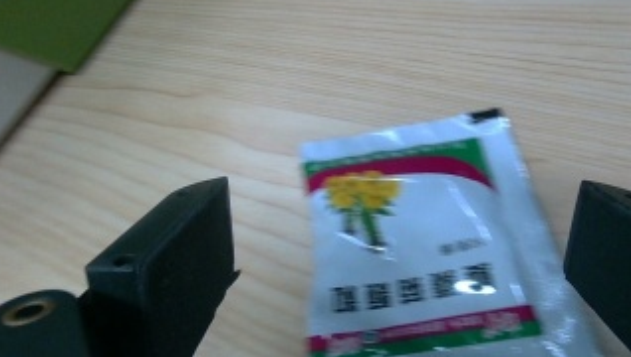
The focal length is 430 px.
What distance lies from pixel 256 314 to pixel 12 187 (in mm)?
126

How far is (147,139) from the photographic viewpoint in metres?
0.181

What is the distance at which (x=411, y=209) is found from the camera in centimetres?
12.6

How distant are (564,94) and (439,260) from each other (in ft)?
0.245

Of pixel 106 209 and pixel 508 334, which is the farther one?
pixel 106 209

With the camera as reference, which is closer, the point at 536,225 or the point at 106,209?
the point at 536,225

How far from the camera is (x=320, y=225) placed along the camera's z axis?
13.3 cm

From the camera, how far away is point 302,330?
12.4 cm

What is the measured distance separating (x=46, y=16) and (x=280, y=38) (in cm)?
10.1

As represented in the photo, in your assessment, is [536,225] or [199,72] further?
[199,72]

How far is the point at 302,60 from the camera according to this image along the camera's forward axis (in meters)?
0.179

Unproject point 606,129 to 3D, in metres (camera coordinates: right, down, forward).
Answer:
(0.092, -0.015, 0.127)

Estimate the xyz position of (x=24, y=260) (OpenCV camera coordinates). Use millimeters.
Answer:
(-105, 30, 166)

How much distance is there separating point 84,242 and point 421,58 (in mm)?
142

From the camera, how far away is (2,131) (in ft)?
0.653

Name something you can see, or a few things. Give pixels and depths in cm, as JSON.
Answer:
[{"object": "sachet", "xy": [427, 252], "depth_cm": 11.7}]

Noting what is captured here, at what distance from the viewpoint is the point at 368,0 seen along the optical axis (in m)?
0.188

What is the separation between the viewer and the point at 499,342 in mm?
101
